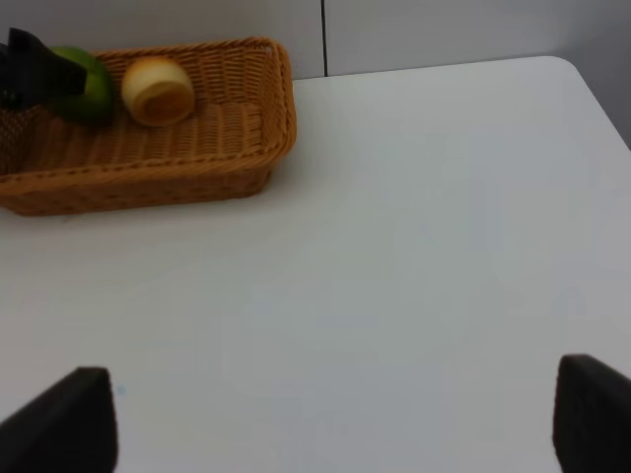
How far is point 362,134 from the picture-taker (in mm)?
587

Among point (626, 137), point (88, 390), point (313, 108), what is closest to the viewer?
point (88, 390)

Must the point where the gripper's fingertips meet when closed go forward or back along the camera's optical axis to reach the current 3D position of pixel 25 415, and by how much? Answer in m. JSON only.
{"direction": "back", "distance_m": 0.024}

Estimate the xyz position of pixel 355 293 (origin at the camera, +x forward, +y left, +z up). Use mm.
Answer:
(452, -32, -40)

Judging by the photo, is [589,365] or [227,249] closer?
[589,365]

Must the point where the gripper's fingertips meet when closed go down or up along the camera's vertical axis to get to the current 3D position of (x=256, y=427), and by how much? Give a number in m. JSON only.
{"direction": "down", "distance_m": 0.090}

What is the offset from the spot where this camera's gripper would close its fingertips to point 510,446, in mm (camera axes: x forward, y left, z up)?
(244, -115, -95)

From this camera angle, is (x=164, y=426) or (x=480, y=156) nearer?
(x=164, y=426)

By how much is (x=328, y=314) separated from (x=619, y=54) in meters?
0.479

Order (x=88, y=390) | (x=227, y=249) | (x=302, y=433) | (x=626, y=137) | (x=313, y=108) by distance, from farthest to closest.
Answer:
(x=626, y=137), (x=313, y=108), (x=227, y=249), (x=302, y=433), (x=88, y=390)

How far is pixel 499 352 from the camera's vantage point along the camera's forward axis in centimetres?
40.9

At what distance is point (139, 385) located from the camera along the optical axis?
411mm

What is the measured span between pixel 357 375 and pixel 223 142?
0.985 ft

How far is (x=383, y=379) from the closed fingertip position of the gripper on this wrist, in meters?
0.291

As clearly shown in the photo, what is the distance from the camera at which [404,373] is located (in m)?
0.403

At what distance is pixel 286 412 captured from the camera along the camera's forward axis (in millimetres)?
389

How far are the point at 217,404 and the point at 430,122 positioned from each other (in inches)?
13.73

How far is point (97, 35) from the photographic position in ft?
2.052

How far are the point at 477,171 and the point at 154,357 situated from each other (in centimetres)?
31.9

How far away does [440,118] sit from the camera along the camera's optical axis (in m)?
0.596

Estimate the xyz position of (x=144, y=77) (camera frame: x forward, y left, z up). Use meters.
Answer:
(0.579, 0.163, 0.158)

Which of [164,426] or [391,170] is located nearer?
[164,426]

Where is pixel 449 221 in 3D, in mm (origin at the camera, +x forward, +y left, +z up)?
(499, -114, 16)

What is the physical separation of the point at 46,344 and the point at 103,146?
0.796ft

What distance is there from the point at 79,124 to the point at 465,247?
40.8 cm

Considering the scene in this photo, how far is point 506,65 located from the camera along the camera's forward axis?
2.131 feet

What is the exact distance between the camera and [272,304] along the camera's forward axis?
0.451 meters
